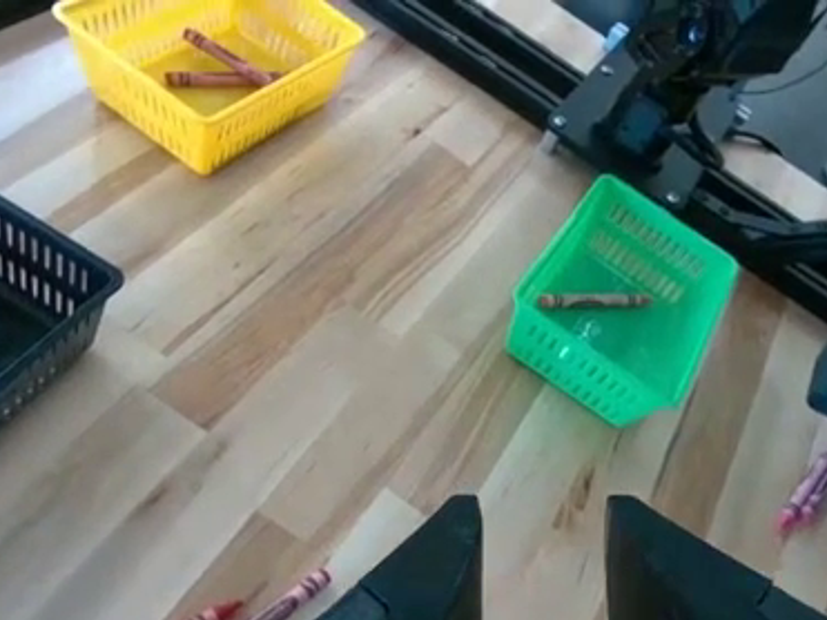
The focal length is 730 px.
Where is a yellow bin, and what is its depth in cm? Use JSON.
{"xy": [288, 34], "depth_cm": 50.3}
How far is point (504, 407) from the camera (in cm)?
43.7
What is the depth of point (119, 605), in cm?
31.2
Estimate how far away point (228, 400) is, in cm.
37.8
